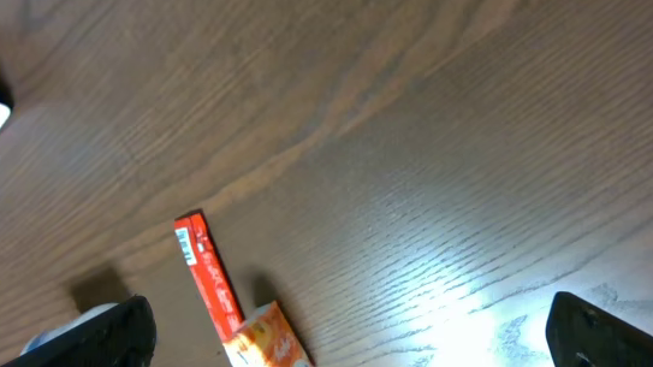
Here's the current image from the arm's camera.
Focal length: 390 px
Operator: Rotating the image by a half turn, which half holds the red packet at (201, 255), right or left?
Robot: right
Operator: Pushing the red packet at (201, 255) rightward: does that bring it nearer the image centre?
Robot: yes
